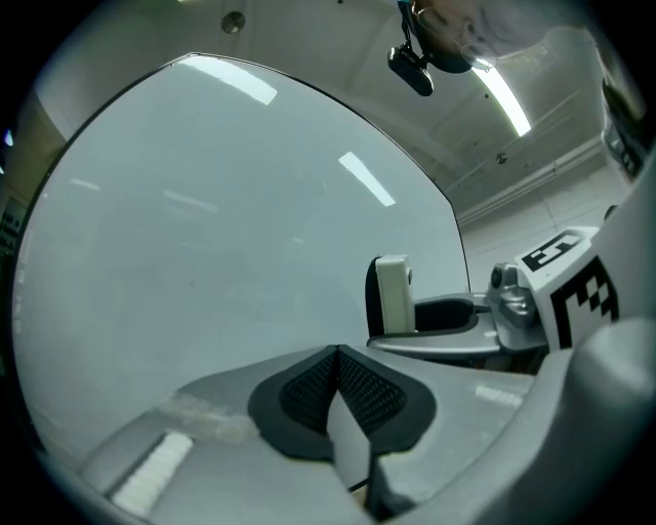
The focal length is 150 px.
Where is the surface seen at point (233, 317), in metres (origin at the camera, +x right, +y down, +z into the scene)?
(-0.102, 0.056, 0.141)

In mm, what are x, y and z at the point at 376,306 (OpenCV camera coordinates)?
(38, 35, 125)

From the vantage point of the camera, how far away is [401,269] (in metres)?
0.11

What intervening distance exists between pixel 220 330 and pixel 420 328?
0.21m

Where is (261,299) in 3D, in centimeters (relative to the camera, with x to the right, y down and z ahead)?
(-7.7, 4.0, 16.0)

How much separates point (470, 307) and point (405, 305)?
0.07m

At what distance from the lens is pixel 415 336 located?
0.316 ft

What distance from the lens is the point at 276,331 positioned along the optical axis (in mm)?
160

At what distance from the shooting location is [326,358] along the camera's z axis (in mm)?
89

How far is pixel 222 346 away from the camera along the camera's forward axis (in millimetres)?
128

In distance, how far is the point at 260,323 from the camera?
6.08 inches

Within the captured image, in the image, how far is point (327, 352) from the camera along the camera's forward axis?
9.5 cm

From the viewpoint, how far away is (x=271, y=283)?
0.17 metres

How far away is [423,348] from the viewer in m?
0.08
